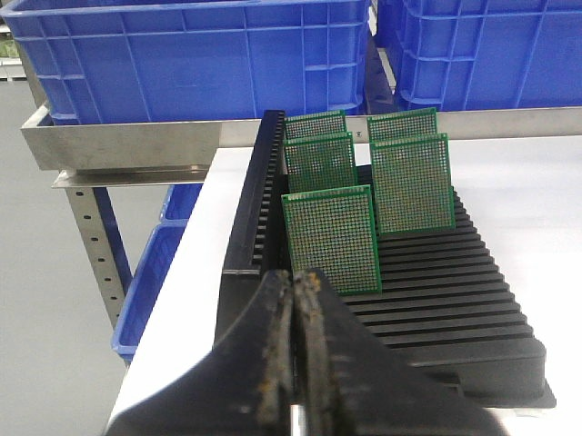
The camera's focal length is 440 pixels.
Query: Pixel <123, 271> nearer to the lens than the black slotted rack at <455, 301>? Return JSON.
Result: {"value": false}
